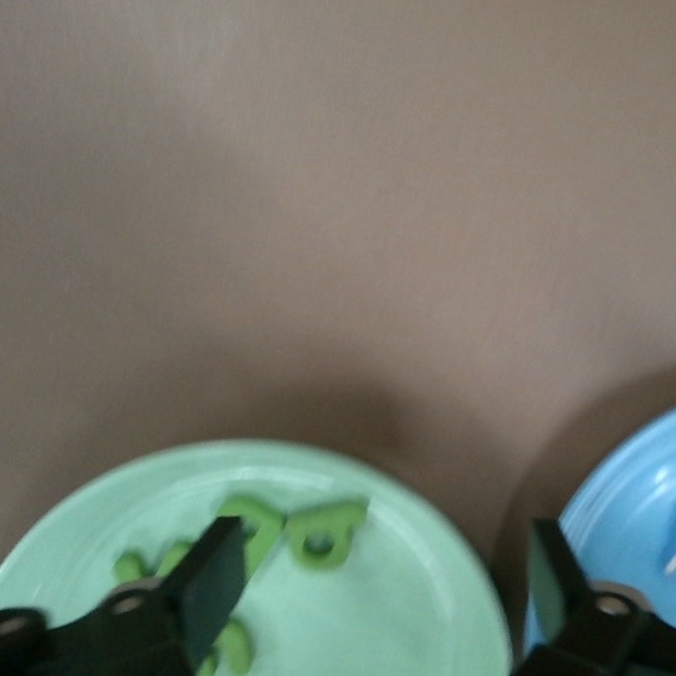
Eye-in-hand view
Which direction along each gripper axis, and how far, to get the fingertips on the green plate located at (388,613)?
Left by 0.3 centimetres / down by 5.1 centimetres / forward by 5.6 centimetres

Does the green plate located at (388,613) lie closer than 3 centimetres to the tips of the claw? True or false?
False

